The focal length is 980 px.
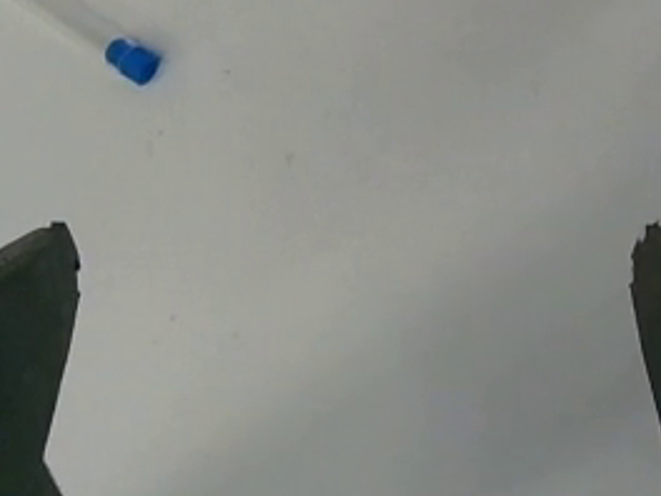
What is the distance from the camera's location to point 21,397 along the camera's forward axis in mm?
129

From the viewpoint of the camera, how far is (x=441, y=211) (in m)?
0.33

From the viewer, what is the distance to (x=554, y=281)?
322 mm

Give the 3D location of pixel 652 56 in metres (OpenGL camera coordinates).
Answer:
(0.106, 0.063, -0.315)

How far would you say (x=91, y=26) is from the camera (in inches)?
14.43

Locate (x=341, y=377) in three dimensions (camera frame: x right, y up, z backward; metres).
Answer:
(0.004, -0.043, -0.339)

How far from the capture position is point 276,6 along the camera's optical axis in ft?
1.14

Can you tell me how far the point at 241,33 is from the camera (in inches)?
13.83

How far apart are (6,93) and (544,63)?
203 mm

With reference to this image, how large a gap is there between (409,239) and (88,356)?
12.5 centimetres

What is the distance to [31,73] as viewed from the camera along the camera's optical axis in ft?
1.22

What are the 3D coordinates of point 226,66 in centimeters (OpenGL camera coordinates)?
(-3.7, 6.6, -35.2)

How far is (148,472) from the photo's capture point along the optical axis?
35.6cm

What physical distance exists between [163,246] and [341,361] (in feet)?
0.25

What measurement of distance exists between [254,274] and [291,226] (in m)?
0.02

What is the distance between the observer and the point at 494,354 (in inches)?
12.83

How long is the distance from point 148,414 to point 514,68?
0.577 feet

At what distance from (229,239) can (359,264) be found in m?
0.05
